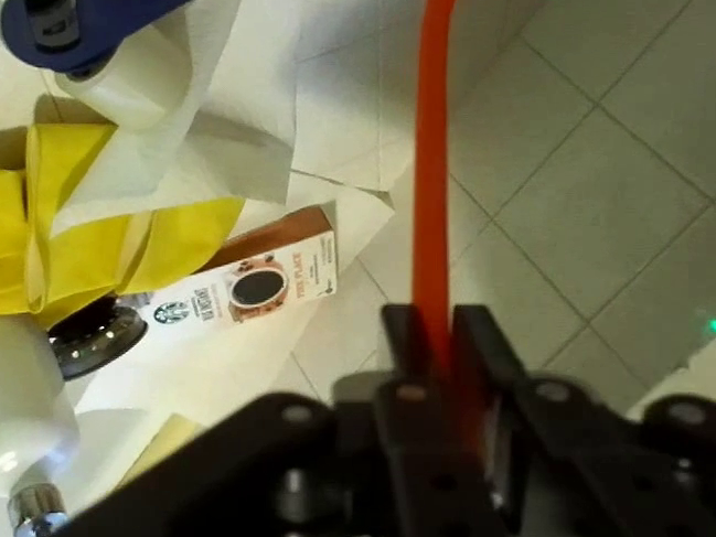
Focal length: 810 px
### Find the distance between point [0, 82] and the camera.
437mm

### Give me the range from the camera to point [480, 39].
613mm

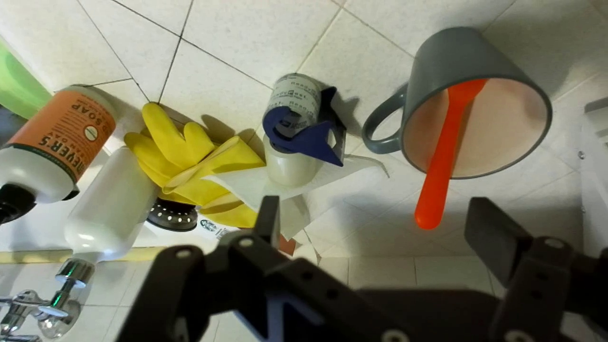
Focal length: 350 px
### Find the distance between point [432, 293] and the camera.
94mm

### Give me the range from the camera to point [311, 133].
325mm

